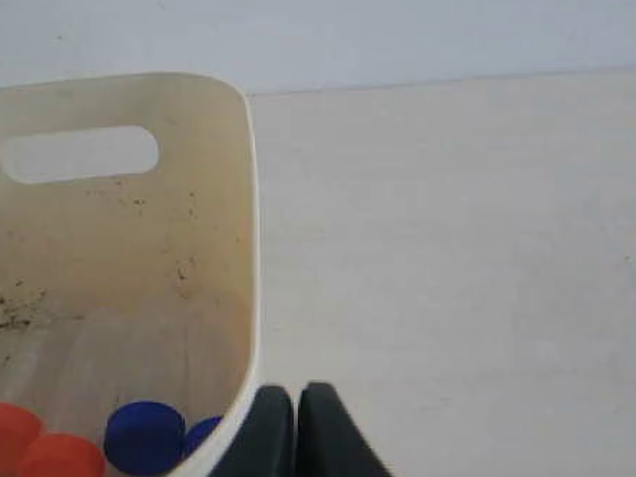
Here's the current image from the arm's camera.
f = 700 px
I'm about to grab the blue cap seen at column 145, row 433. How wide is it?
About 3.3 centimetres

